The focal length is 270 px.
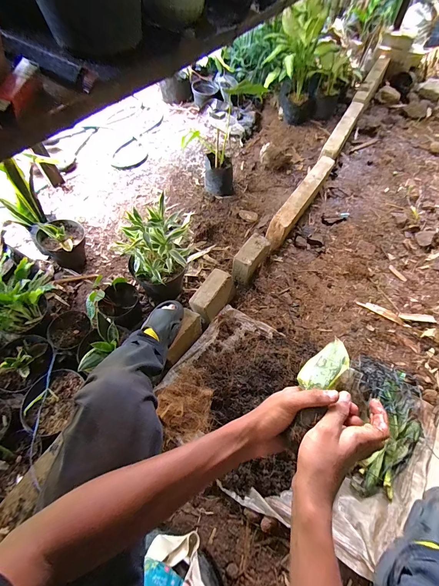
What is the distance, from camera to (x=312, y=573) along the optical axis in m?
0.261

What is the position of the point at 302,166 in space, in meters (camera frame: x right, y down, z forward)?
(0.513, -0.779, 1.702)

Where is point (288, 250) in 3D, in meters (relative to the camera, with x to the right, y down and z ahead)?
(0.328, -0.203, 1.313)

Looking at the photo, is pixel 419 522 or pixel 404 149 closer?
pixel 419 522

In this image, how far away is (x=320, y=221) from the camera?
4.697 feet

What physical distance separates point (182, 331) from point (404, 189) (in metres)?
1.510

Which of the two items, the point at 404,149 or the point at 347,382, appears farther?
the point at 404,149

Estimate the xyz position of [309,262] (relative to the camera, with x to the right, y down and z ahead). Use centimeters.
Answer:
(42.3, -14.3, 129.0)

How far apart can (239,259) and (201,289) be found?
0.635 ft

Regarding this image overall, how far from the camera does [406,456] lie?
0.826 meters

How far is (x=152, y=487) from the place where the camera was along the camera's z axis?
301mm

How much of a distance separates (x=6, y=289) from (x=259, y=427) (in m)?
1.059

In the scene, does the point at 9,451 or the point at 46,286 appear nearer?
the point at 9,451

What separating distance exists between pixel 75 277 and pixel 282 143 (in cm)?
156.5

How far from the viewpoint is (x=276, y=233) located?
4.033 ft

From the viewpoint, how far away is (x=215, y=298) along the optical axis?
1.031m

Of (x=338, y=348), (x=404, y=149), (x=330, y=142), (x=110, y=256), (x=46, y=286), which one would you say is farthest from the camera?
(x=404, y=149)

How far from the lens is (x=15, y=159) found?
0.943 metres

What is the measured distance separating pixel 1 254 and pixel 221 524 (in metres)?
1.202

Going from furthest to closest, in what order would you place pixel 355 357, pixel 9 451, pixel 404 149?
pixel 404 149 → pixel 355 357 → pixel 9 451

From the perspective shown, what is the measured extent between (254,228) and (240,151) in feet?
2.192

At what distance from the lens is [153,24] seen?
57.1cm

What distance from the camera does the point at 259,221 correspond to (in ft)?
4.726
